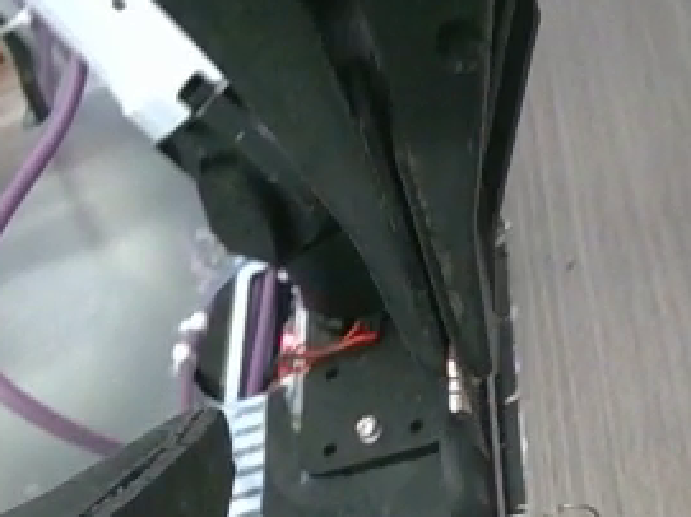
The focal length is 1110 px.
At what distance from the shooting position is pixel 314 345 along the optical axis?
511 millimetres

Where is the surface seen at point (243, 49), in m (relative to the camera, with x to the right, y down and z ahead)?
(-0.014, -0.031, 0.168)

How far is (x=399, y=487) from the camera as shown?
0.448 metres

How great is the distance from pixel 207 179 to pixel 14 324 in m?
0.267

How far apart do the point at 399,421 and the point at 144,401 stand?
151 millimetres

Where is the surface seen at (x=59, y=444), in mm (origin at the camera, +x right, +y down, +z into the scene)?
(-137, 92, 562)

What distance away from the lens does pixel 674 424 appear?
0.409m

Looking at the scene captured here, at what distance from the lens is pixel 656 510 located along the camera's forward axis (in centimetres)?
39.1

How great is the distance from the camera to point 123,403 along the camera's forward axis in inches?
22.02

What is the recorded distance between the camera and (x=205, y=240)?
0.613 m

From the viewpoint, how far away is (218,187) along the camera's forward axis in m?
0.421

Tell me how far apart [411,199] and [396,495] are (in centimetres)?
27.8

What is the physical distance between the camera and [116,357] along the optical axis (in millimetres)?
585

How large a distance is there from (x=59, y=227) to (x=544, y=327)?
1.097ft

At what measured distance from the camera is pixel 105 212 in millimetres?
673

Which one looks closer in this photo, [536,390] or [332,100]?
[332,100]

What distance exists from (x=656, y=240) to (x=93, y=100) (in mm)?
428

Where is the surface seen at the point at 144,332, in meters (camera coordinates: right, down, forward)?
(-0.101, 0.039, 0.587)

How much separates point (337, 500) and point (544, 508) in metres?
0.090
